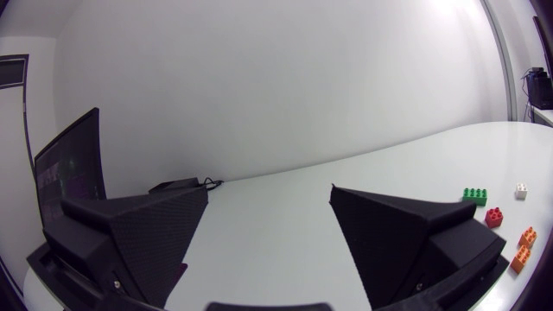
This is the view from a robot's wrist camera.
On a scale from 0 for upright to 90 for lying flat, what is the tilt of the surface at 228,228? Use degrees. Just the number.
90
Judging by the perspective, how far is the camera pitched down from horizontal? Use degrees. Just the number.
13
